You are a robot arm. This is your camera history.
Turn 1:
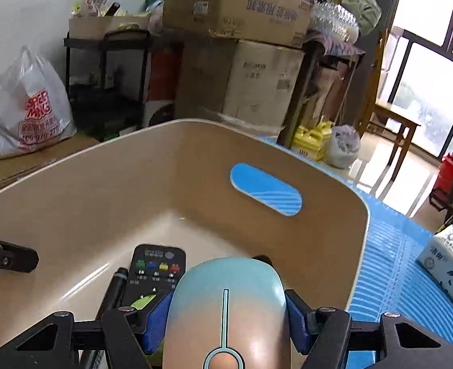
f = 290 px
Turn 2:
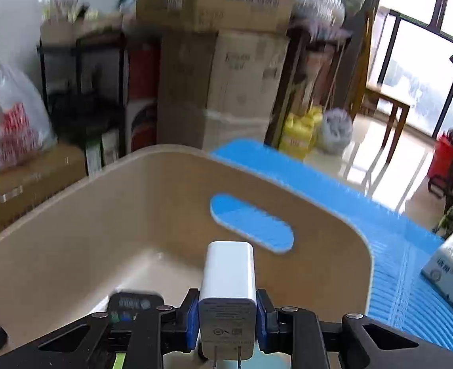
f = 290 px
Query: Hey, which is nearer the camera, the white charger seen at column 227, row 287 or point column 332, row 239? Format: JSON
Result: {"result": "white charger seen at column 227, row 287"}
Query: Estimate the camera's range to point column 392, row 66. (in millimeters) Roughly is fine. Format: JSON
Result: {"result_mm": 2463}
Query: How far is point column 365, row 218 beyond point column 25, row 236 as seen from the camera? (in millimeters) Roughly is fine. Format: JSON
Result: {"result_mm": 261}
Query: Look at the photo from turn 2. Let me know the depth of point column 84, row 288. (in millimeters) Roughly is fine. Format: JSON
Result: {"result_mm": 227}
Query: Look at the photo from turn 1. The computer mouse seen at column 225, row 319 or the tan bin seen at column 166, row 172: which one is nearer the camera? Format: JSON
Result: {"result": "computer mouse"}
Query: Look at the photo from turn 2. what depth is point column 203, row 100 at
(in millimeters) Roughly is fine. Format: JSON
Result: {"result_mm": 897}
